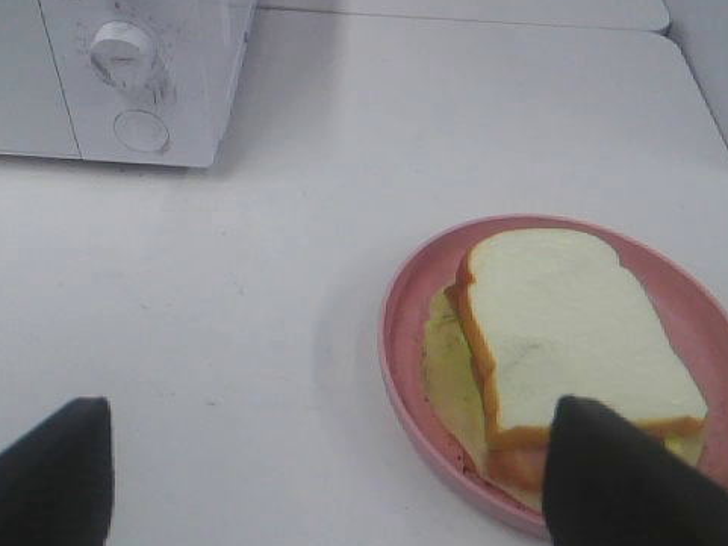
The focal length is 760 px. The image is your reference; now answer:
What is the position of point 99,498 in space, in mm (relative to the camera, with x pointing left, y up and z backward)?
(39, -33, -111)

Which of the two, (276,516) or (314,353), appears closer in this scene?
(276,516)

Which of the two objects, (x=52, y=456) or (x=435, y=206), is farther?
(x=435, y=206)

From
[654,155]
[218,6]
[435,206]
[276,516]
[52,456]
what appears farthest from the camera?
[654,155]

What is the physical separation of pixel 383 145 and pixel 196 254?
0.17m

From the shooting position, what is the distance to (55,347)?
1.441 ft

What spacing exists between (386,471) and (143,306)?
180mm

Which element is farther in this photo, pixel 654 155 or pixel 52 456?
pixel 654 155

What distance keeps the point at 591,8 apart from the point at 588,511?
0.71m

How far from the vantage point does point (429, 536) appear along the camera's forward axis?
383 millimetres

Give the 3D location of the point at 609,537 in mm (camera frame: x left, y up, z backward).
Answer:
(-32, -35, -102)

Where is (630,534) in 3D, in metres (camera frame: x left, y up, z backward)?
(-0.033, -0.032, -0.097)

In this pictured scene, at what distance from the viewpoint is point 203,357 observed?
44.2 cm

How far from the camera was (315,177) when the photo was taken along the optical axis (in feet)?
1.80

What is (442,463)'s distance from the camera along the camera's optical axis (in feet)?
1.22

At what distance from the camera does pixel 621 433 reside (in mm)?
105

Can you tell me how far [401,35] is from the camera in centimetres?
68.0

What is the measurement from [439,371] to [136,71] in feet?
0.82

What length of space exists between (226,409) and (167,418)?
0.03 meters

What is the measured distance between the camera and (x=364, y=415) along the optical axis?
1.393 ft

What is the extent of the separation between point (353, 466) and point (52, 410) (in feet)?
0.55

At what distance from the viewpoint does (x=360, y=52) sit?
66.0 centimetres

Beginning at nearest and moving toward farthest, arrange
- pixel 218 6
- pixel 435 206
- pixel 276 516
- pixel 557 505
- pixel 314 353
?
pixel 557 505
pixel 276 516
pixel 314 353
pixel 218 6
pixel 435 206
